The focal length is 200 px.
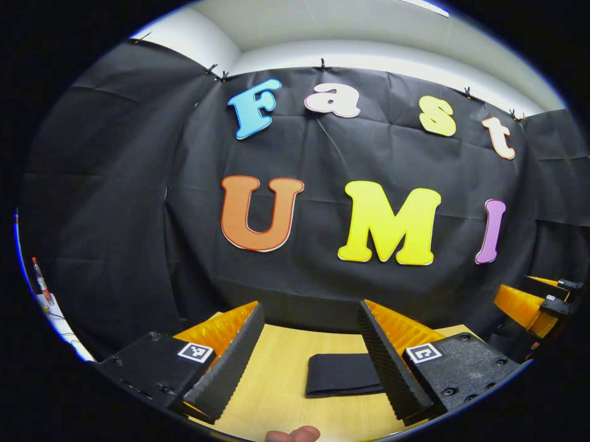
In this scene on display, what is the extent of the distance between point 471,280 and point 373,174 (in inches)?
24.12

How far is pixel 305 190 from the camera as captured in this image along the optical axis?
0.66 m

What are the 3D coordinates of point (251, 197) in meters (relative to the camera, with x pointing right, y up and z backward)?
(-0.160, 0.094, -0.695)

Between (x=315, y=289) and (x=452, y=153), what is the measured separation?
797mm

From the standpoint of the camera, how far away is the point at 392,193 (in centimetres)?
59.2

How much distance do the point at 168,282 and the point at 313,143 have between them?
869mm

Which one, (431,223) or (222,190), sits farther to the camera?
(222,190)

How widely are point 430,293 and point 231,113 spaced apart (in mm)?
1175

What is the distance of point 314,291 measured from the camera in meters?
0.62

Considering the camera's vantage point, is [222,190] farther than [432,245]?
Yes

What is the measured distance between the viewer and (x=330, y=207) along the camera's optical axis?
63.6cm

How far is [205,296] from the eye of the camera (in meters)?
0.73

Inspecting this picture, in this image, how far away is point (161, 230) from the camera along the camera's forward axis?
2.247ft

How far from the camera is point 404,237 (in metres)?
0.58

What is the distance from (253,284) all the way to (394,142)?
30.59 inches

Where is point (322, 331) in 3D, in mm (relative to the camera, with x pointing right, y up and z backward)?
(91, -467, -617)

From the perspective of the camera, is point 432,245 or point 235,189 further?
point 235,189

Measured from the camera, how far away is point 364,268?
23.52 inches

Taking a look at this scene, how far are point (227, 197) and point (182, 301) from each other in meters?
0.58

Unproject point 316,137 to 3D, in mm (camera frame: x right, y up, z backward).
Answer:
(71, 348, -661)

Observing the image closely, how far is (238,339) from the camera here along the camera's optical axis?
87 mm
